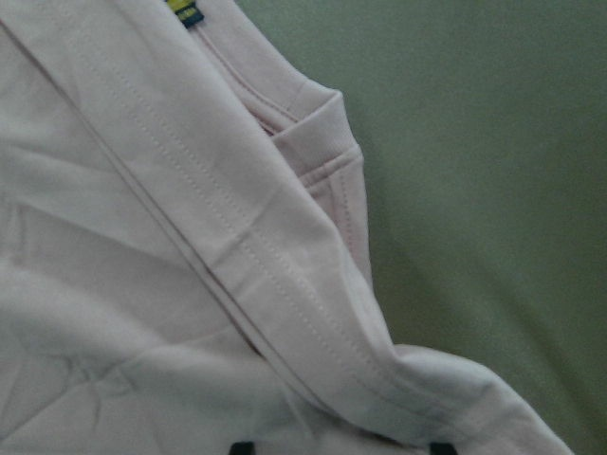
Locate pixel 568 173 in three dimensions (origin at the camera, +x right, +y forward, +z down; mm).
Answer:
(90, 150, -18)

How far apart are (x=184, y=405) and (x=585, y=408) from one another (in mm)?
132

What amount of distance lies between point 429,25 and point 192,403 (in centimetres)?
15.2

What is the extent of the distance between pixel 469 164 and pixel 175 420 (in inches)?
5.09

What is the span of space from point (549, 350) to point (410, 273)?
5.2 cm

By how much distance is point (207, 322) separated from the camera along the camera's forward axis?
14.4cm

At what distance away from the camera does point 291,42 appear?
15.4cm

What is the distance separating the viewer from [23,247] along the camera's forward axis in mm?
146

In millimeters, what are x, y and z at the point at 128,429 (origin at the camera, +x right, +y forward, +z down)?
(-57, 142, 66)

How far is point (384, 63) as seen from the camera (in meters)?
0.153

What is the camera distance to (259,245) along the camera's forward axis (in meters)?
0.143

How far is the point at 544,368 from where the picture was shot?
14.5 cm

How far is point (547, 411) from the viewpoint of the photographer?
144 mm

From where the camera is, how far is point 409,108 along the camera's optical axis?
0.152m

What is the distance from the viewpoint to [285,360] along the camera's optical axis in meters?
0.136

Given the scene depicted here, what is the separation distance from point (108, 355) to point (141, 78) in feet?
0.304

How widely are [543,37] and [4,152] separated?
7.50 inches

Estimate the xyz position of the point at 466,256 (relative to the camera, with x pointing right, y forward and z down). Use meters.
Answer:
(0.054, 0.148, 0.010)
